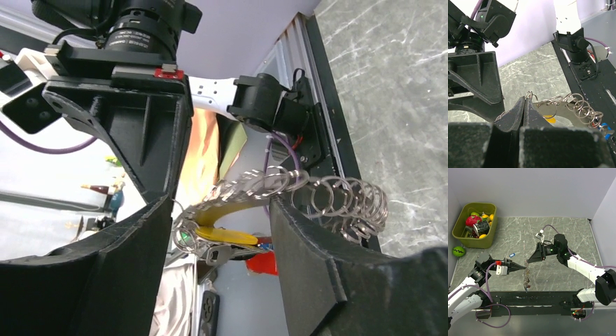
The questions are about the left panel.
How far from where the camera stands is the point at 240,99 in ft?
1.50

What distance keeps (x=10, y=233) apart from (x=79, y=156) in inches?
32.06

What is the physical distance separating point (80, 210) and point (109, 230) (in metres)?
2.56

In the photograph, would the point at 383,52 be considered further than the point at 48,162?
No

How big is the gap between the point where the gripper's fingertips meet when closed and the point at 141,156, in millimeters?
69

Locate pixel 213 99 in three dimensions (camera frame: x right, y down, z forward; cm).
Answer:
(-2.6, -11.5, 46.9)

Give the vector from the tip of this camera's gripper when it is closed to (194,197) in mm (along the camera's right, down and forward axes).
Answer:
(-102, 75, 697)

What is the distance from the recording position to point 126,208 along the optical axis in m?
2.15

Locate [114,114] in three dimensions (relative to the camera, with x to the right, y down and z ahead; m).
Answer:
(-0.083, -0.038, 0.199)

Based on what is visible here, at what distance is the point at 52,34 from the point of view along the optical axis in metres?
0.63

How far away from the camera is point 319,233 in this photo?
90 mm

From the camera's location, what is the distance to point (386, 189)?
0.35 meters

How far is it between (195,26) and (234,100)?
192 mm

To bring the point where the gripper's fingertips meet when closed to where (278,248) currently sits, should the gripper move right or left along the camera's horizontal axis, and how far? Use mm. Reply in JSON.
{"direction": "right", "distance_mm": 27}

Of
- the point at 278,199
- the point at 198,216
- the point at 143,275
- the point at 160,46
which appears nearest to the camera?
the point at 143,275

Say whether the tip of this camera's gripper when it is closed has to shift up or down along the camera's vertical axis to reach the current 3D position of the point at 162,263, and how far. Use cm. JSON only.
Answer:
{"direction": "down", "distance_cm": 2.6}

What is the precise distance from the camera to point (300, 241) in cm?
8.4

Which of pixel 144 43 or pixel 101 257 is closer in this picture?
pixel 101 257

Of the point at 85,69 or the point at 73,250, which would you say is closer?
the point at 73,250

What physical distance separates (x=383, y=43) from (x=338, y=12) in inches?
6.21

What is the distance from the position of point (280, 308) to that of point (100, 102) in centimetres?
43.1

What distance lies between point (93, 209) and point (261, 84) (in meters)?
2.33

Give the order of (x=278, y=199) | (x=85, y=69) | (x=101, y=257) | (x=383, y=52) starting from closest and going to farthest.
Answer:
(x=101, y=257)
(x=278, y=199)
(x=85, y=69)
(x=383, y=52)

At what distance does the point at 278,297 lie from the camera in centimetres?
47.5

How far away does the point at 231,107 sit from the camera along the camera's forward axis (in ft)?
1.50

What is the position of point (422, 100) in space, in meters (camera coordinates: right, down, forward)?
(0.238, -0.081, 0.333)

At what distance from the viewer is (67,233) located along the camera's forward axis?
7.159 feet
